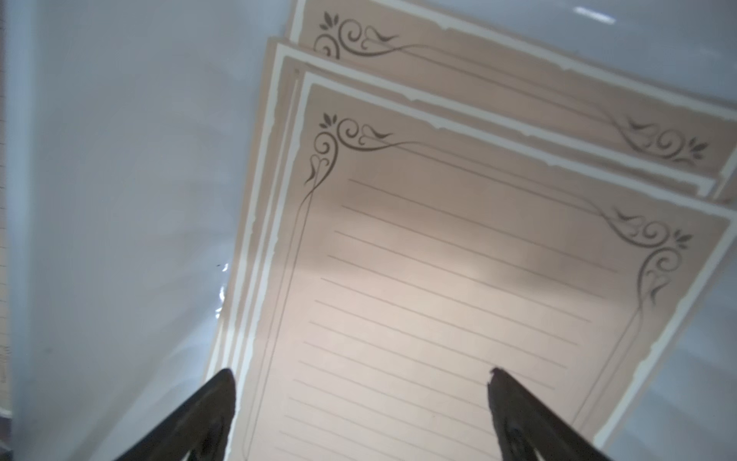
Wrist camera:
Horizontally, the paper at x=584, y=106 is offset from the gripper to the right.
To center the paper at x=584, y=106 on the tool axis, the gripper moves 9 centimeters to the right and 8 centimeters up.
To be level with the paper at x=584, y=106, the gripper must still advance 5 centimeters.
